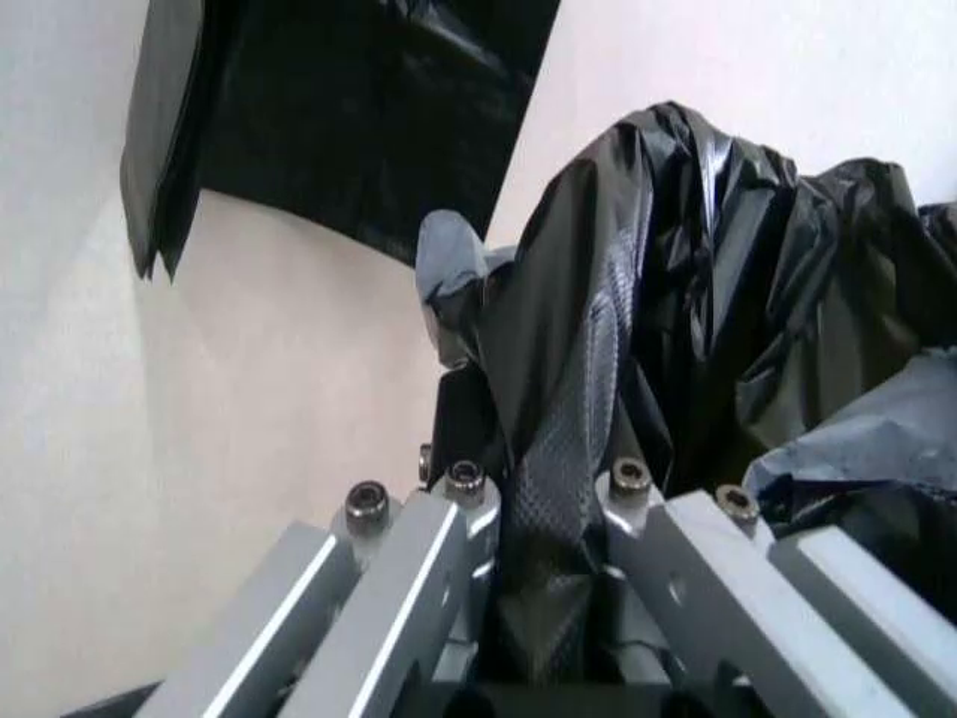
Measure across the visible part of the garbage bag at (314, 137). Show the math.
True size ~ 22.2 cm
Opposite edges: (126, 137), (515, 137)
Size in the image = 515 - 126 = 389 px
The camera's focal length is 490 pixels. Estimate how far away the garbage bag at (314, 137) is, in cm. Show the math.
Depth = focal length * true size / size in the image = 490 * 22.2 / 389 = 28.0 cm
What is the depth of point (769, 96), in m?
0.55
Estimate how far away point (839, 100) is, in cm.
61.8
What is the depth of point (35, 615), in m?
0.36
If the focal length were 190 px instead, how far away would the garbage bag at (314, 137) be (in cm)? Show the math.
Depth = focal length * true size / size in the image = 190 * 22.2 / 389 = 10.8 cm
